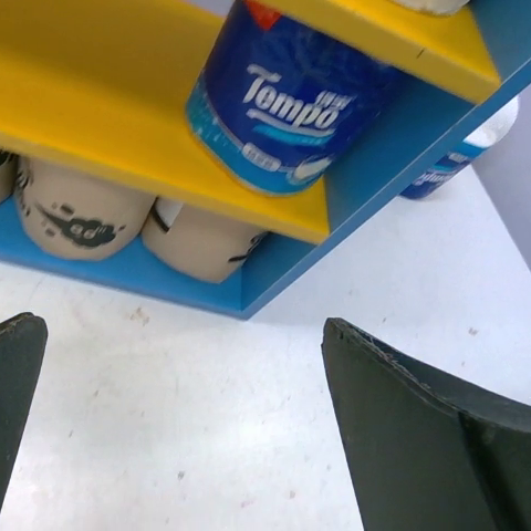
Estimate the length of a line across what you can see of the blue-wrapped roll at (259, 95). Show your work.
Actual size ≈ 9.8 cm
Edges: (205, 68), (352, 142)
Size in the image = sqrt((352 - 205)^2 + (142 - 68)^2) = 165 px
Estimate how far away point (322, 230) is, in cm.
32.1
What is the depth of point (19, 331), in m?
0.130
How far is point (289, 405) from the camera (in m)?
0.413
